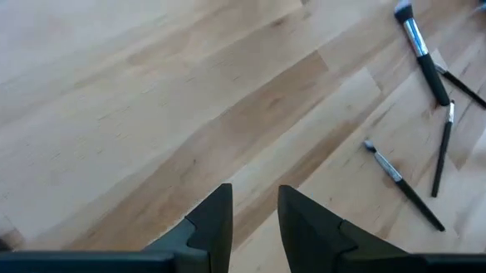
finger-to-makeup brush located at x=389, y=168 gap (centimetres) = 21.9
